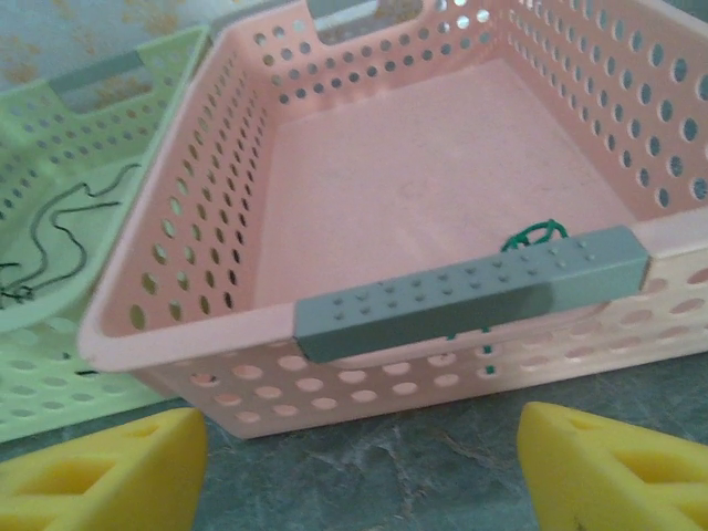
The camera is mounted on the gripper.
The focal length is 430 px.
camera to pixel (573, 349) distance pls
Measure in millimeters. ~138mm
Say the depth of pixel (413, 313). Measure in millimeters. ~97mm
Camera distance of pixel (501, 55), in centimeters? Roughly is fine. ~33cm
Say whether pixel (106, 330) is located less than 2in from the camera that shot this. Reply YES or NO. NO
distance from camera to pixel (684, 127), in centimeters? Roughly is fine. ~16cm
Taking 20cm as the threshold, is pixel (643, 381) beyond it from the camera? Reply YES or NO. NO
